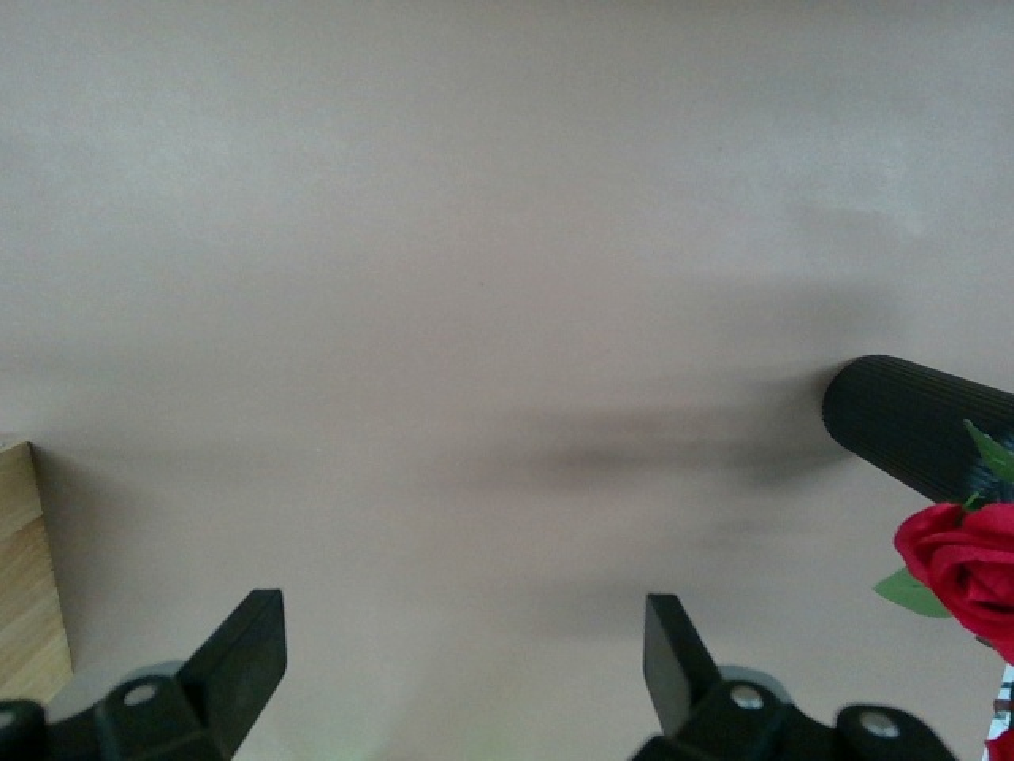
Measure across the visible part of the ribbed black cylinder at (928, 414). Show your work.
True span ≈ 9.2 cm
Edges: (906, 484), (941, 374)
Apparent span = √((941 - 906)² + (484 - 374)²) = 115 px
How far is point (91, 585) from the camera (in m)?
0.610
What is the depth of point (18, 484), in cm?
55.9
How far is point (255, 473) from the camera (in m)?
0.587
